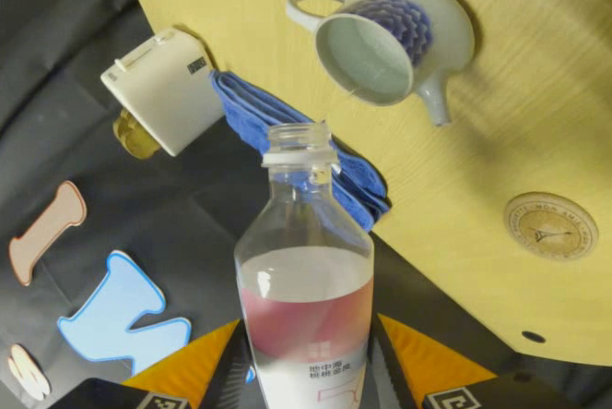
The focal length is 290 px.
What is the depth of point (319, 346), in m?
0.100
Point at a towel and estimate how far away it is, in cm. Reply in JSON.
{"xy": [253, 107], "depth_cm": 42.1}
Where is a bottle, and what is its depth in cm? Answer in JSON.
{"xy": [302, 248], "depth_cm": 10.3}
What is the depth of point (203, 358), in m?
0.097
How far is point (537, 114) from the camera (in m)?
0.148
